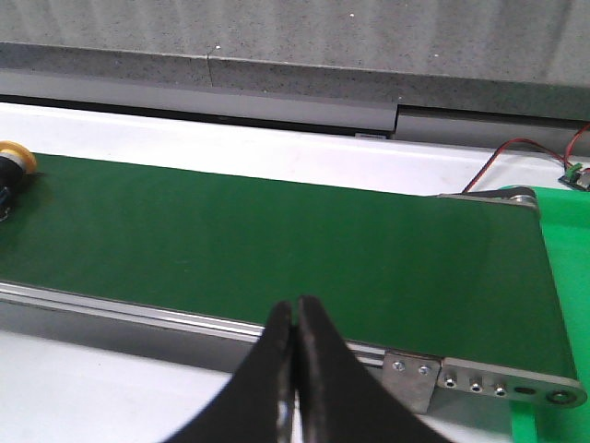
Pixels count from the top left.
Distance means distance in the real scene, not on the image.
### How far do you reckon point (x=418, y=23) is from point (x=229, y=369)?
0.491m

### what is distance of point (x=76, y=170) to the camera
0.433m

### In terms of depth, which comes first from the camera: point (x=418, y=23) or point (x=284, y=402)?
Point (x=284, y=402)

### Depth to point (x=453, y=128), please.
0.548m

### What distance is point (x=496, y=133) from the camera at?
0.539m

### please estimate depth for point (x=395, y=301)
0.309m

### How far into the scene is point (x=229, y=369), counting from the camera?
0.347m

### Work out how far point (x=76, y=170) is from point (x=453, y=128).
0.419m

